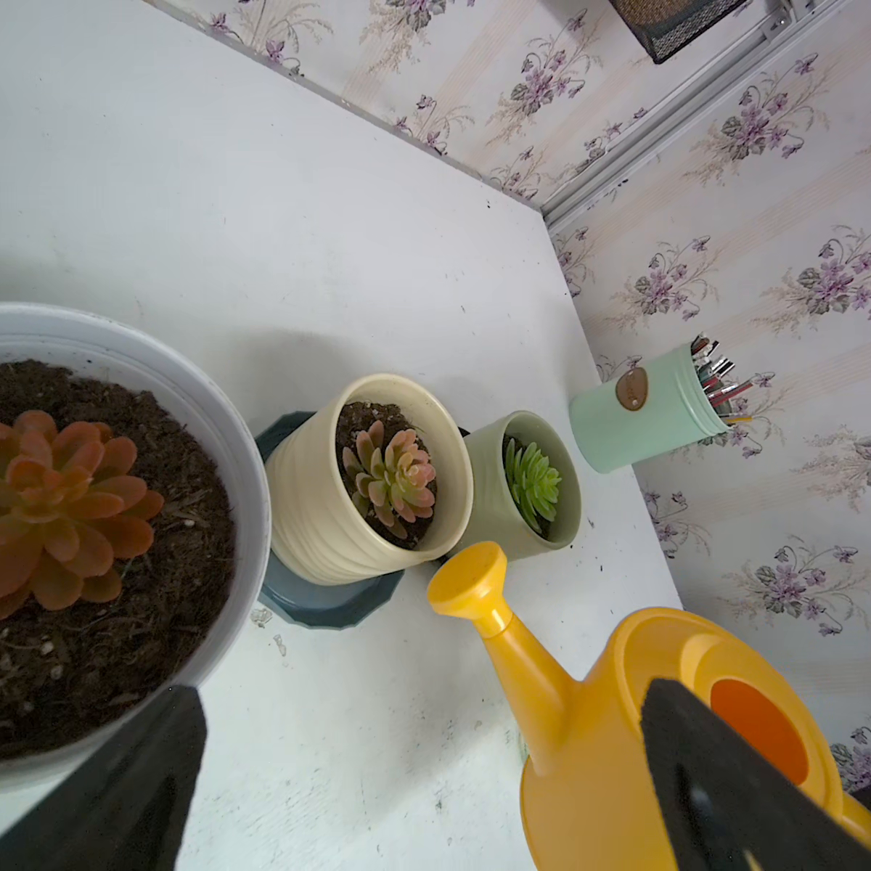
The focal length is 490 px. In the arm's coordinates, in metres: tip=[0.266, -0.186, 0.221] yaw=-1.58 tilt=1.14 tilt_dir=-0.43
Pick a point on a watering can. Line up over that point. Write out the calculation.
Watering can: at (592, 821)
Where the gripper would land: (134, 714)
Gap right in the image ≈ 0.151 m
Gap up in the image ≈ -0.038 m
Image right, in the arm's axes = (cos(yaw), sin(yaw)) = (cos(-1.58), sin(-1.58)) = (-0.009, -1.000)
Image up, in the arm's axes = (-sin(yaw), cos(yaw)) = (1.000, -0.009)
Move = gap right × image right + gap up × image up = 0.151 × (-0.009, -1.000) + (-0.038) × (1.000, -0.009) = (-0.039, -0.151) m
Target = tip + move = (0.266, -0.186) + (-0.039, -0.151) = (0.227, -0.337) m
Distance to move = √((-0.039)² + (-0.151)²) = 0.156 m
Lined up before moving (within 0.02 m)? 0.156 ≥ 0.02, so no
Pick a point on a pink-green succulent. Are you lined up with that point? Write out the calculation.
Pink-green succulent: at (389, 476)
Where the gripper would land: (134, 714)
Gap right in the image ≈ 0.082 m
Gap up in the image ≈ 0.113 m
Image right, in the arm's axes = (cos(yaw), sin(yaw)) = (cos(-1.58), sin(-1.58)) = (-0.009, -1.000)
Image up, in the arm's axes = (-sin(yaw), cos(yaw)) = (1.000, -0.009)
Move = gap right × image right + gap up × image up = 0.082 × (-0.009, -1.000) + 0.113 × (1.000, -0.009) = (0.112, -0.083) m
Target = tip + move = (0.266, -0.186) + (0.112, -0.083) = (0.378, -0.269) m
Distance to move = √(0.112² + (-0.083)²) = 0.139 m
Lined up (within 0.02 m)? 0.139 ≥ 0.02, so no
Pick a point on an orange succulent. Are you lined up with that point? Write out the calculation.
Orange succulent: at (31, 515)
Where the gripper would land: (134, 714)
Gap right in the image ≈ -0.068 m
Gap up in the image ≈ 0.048 m
Image right, in the arm's axes = (cos(yaw), sin(yaw)) = (cos(-1.58), sin(-1.58)) = (-0.009, -1.000)
Image up, in the arm's axes = (-sin(yaw), cos(yaw)) = (1.000, -0.009)
Move = gap right × image right + gap up × image up = -0.068 × (-0.009, -1.000) + 0.048 × (1.000, -0.009) = (0.049, 0.068) m
Target = tip + move = (0.266, -0.186) + (0.049, 0.068) = (0.315, -0.118) m
Distance to move = √(0.049² + 0.068²) = 0.084 m
Lined up (within 0.02 m)? 0.084 ≥ 0.02, so no
